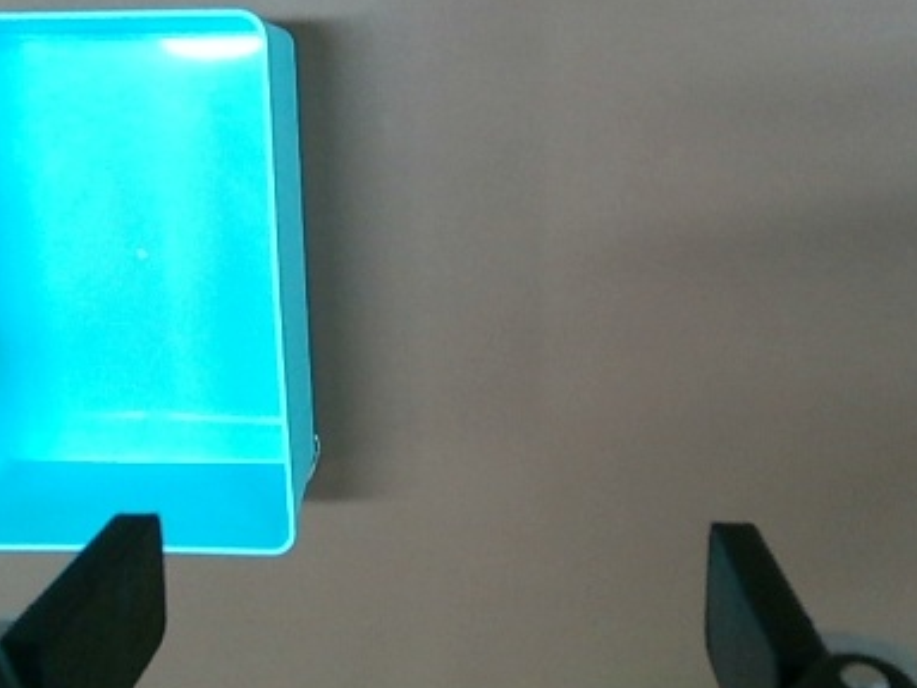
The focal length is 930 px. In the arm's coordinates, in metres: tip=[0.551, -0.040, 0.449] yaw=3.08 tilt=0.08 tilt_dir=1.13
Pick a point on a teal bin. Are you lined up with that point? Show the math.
Teal bin: pixel (280, 240)
Going straight down, the gripper lands at: (500, 207)
Error right in the image ≈ -0.125 m
Error up in the image ≈ -0.005 m
Image right, in the arm's axes = (cos(yaw), sin(yaw)) = (cos(3.08), sin(3.08)) = (-0.998, 0.062)
Image up, in the arm's axes = (-sin(yaw), cos(yaw)) = (-0.062, -0.998)
Move = error right · image right + error up · image up = -0.125 · (-0.998, 0.062) + (-0.005) · (-0.062, -0.998) = (0.125, -0.003) m
Target = tip + move = (0.551, -0.040) + (0.125, -0.003) = (0.676, -0.043) m
Distance to move = √(0.125² + (-0.003)²) = 0.125 m
Lined up (within 0.02 m)? 0.125 ≥ 0.02, so no
